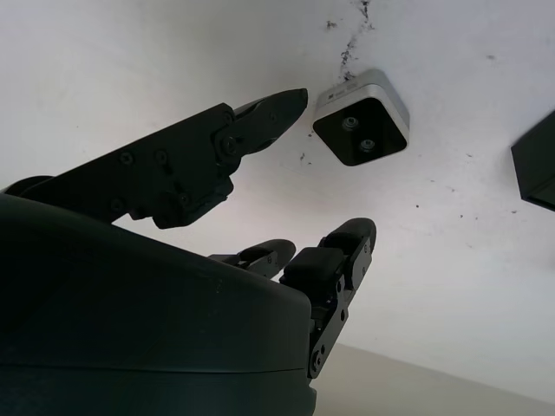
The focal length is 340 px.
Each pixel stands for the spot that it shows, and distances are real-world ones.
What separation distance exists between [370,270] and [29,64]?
341 mm

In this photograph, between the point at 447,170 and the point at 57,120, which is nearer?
the point at 447,170

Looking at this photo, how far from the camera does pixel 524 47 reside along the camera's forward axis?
14.8 centimetres

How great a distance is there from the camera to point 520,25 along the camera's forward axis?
0.466ft

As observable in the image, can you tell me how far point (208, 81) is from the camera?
208 mm

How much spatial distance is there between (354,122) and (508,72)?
74 millimetres

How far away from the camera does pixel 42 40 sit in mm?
214

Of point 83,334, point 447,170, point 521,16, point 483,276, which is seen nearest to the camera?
point 83,334

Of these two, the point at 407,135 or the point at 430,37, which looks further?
the point at 407,135

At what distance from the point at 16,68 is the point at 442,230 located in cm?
33.9

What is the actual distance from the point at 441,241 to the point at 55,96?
0.326 m

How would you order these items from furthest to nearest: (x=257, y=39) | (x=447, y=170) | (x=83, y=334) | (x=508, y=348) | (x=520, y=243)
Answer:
(x=508, y=348)
(x=520, y=243)
(x=447, y=170)
(x=257, y=39)
(x=83, y=334)

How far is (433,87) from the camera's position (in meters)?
0.175

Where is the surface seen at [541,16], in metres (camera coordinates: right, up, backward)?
(0.104, 0.078, -0.138)

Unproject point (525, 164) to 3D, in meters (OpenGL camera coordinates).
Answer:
(0.119, 0.022, -0.167)

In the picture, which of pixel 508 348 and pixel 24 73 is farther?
pixel 508 348

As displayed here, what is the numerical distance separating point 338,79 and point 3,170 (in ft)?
1.267

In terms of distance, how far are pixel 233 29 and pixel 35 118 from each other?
0.688ft

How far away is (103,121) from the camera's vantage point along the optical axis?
265 mm

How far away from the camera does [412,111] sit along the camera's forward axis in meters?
0.189

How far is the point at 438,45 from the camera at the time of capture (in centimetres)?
15.7

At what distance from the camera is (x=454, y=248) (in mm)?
289

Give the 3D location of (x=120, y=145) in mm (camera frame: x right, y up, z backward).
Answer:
(-138, 54, -284)
